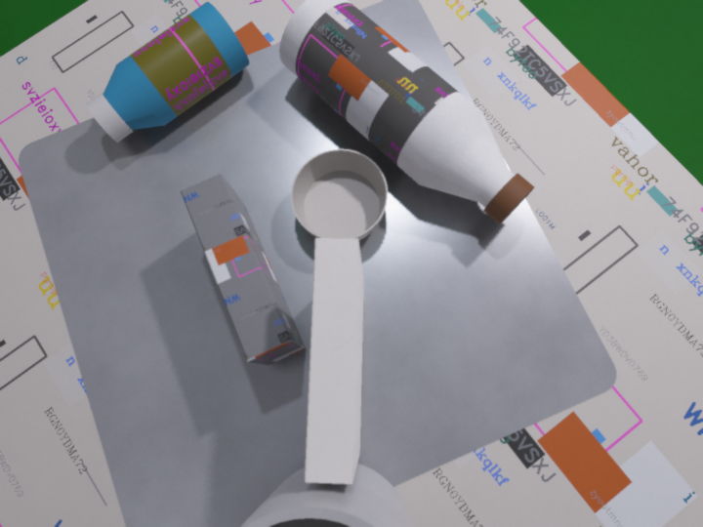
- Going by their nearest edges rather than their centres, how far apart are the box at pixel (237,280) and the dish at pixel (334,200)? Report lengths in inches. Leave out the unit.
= 1.1
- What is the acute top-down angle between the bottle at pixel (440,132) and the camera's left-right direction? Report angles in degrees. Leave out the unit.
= 45
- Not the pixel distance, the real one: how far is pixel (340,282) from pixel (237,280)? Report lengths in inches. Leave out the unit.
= 2.9
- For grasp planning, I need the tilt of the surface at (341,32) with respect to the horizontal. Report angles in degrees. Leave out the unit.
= 3
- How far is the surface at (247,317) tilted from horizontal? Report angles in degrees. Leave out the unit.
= 0
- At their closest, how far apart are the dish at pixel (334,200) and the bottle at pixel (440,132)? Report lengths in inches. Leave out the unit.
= 0.4
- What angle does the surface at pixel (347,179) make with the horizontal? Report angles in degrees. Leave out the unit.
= 0
